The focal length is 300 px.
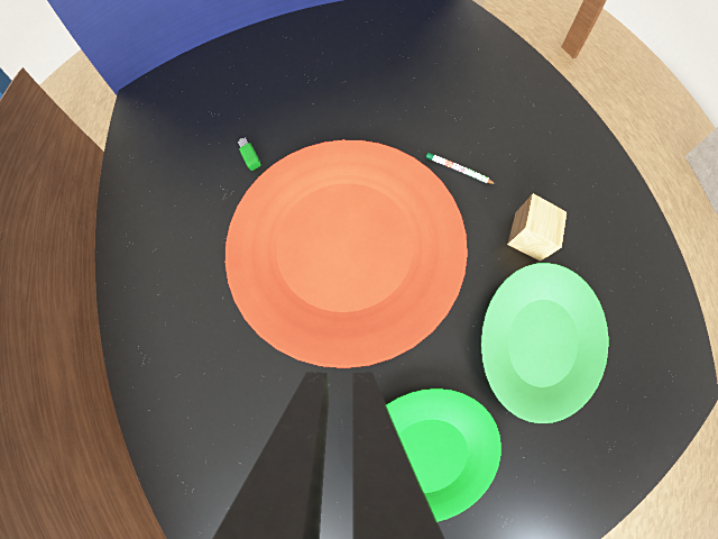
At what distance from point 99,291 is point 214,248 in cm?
20.2

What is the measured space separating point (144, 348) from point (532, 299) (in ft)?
1.46

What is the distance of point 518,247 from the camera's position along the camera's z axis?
30.3 centimetres

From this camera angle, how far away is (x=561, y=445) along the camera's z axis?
241 mm

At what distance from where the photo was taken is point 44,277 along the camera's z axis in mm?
319

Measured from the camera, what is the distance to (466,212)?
322 mm

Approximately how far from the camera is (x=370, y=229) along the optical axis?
31.4 centimetres

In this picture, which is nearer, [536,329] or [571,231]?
[536,329]

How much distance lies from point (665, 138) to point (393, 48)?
7.861 ft

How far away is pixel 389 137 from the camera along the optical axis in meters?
0.35

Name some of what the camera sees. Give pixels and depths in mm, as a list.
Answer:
- pencil (459, 167): 332 mm
- plug (249, 154): 341 mm
- plate (346, 254): 307 mm
- block (537, 228): 266 mm

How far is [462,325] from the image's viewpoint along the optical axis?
286 mm

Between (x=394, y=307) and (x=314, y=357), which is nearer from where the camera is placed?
(x=314, y=357)

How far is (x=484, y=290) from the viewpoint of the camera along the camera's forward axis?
0.971 feet

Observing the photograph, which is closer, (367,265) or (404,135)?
(367,265)

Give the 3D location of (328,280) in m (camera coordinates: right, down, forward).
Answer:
(-0.031, 0.011, 0.300)

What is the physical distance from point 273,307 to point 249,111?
0.29 meters

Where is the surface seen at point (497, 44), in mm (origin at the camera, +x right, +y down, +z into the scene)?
(271, -440, 430)
